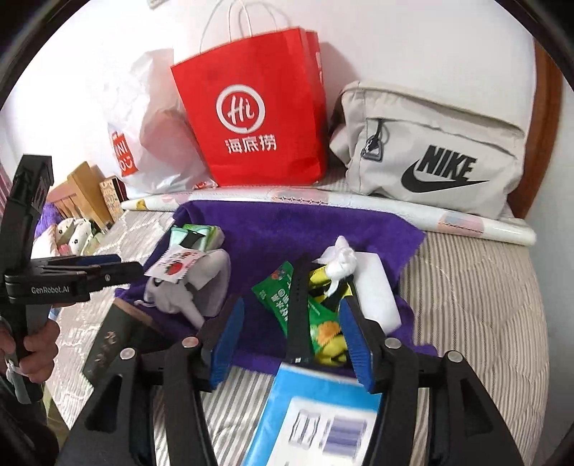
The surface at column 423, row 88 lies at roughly 27.8 cm from the camera.
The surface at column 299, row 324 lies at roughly 18.4 cm from the camera.
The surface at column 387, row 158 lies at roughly 27.4 cm from the camera.
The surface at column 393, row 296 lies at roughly 18.2 cm from the camera.
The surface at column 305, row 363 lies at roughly 15.3 cm from the camera.
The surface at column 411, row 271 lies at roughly 25.2 cm from the camera.
